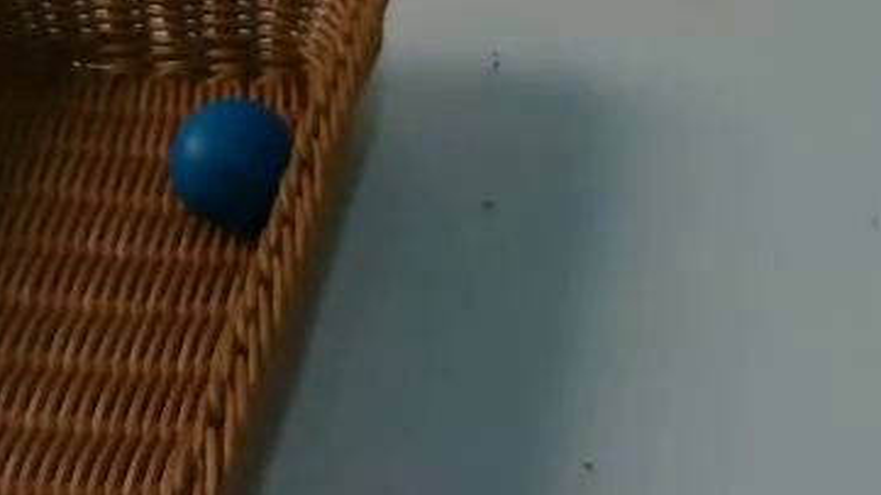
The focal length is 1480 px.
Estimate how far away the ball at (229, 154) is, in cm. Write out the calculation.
Actual size: about 4.5 cm
Opposite edges: (205, 222), (250, 98)
Size in pixels = sqrt((250 - 205)^2 + (222 - 98)^2) = 132 px
Depth = focal length * actual size / size in pixels = 1480 * 4.5 / 132 = 50.5 cm
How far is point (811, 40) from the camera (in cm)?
59.1
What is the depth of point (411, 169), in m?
0.554
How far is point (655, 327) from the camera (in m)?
0.498
